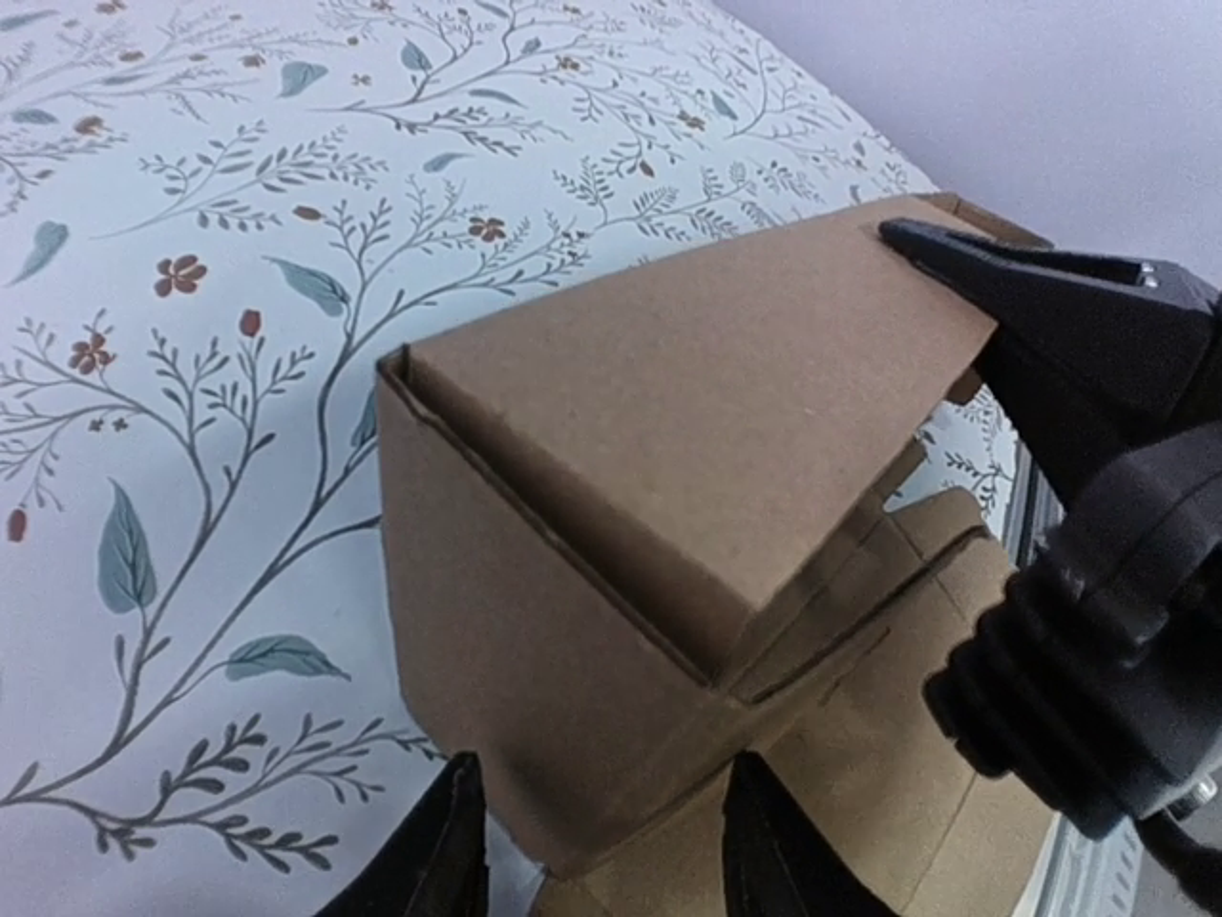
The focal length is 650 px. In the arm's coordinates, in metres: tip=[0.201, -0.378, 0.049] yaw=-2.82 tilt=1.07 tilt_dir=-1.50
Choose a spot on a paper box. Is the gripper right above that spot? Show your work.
Paper box: pixel (650, 384)
Where the gripper would land: (607, 786)
Gap right in the image ~ -0.016 m, ignoring height (the point only appears right of the landing spot because of the viewpoint)
Gap up in the image ~ 0.039 m
Image right, in the arm's axes = (cos(yaw), sin(yaw)) = (cos(-2.82), sin(-2.82)) = (-0.949, -0.316)
Image up, in the arm's axes = (-sin(yaw), cos(yaw)) = (0.316, -0.949)
Move = gap right * image right + gap up * image up = -0.016 * (-0.949, -0.316) + 0.039 * (0.316, -0.949) = (0.028, -0.032) m
Goal = tip + move = (0.201, -0.378) + (0.028, -0.032) = (0.229, -0.410) m
Length of the move = sqrt(0.028**2 + (-0.032)**2) = 0.043 m
Lined up (within 0.02 m)? 0.043 >= 0.02, so no
